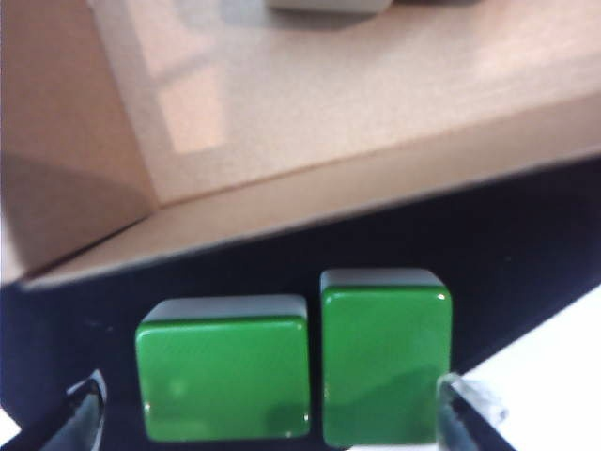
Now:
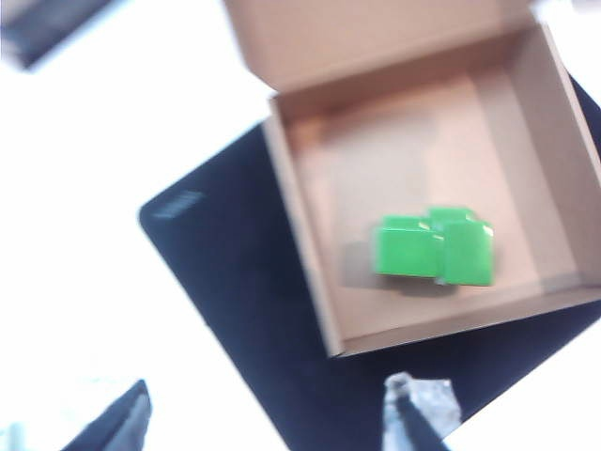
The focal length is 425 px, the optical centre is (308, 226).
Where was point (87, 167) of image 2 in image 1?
out of view
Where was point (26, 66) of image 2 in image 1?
out of view
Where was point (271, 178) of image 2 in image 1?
out of view
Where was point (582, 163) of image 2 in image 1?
out of view
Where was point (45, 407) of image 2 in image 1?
out of view
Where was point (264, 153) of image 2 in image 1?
out of view
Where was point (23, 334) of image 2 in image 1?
out of view
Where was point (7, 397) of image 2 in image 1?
out of view
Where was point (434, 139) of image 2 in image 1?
out of view
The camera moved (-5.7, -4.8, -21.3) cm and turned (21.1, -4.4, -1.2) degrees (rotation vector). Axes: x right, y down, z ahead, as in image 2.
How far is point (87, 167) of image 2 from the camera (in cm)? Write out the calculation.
In image 1: out of view, so can't triangulate
Depth ≈ 37.5 cm
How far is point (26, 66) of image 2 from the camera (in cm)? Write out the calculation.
In image 1: out of view, so can't triangulate
Depth ≈ 39.2 cm
